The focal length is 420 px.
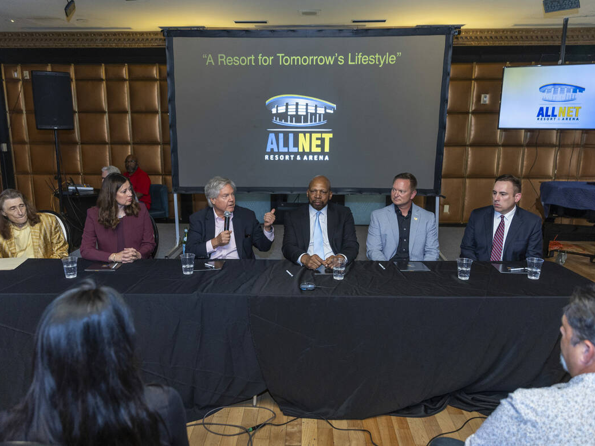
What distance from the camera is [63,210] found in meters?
5.50

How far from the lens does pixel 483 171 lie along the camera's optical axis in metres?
6.54

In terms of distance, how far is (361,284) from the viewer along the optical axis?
2.26 meters

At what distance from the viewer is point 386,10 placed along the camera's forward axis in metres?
5.19

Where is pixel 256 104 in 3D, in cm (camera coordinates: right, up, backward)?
(-48, 140, -496)

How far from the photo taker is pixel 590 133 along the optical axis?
6190 mm

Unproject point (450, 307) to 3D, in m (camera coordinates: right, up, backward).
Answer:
(0.77, -0.42, -2.08)

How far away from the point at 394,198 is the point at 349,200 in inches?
132

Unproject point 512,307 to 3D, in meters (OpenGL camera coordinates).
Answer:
(1.08, -0.42, -2.09)

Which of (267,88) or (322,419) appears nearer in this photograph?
(322,419)

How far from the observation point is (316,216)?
330cm

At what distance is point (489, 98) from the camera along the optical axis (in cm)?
627

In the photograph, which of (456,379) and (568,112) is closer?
(456,379)

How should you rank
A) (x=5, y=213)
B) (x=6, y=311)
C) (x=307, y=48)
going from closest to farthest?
(x=6, y=311), (x=5, y=213), (x=307, y=48)

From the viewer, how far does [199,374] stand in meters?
2.23

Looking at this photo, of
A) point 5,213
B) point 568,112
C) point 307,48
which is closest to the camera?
point 5,213

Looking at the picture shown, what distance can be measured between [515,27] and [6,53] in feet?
25.2

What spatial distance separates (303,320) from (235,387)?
0.54m

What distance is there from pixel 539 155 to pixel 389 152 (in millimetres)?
2989

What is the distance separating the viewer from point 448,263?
265 cm

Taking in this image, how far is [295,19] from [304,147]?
6.41 ft

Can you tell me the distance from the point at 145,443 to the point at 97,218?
243 cm

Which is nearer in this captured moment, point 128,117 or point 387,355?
point 387,355
